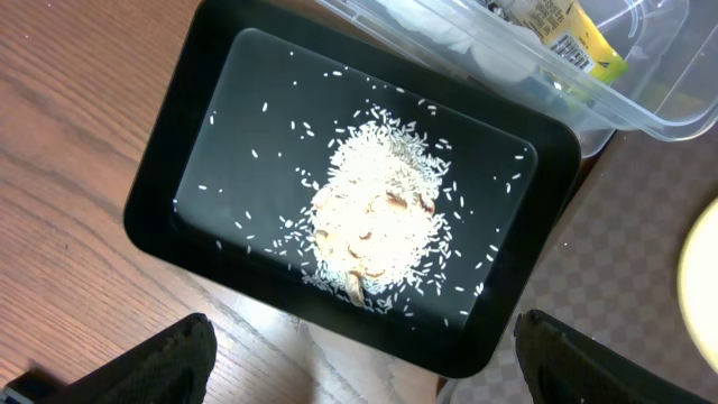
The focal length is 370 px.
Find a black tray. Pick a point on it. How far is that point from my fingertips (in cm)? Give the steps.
Where the fingertips would meet: pixel (358, 332), depth: about 9.5 cm
Black tray: pixel (258, 49), depth: about 27.5 cm
Forward = object depth - fingertip depth = 27.5 - 9.5 = 18.0 cm
Right of the fingertips: about -7.7 cm
Down from the fingertips: about -15.0 cm
Distance = sqrt(forward^2 + right^2 + down^2) = sqrt(18.0^2 + (-7.7)^2 + (-15.0)^2) = 24.7 cm
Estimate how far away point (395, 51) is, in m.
0.267
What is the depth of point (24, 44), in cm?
28.3
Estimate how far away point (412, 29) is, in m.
0.256
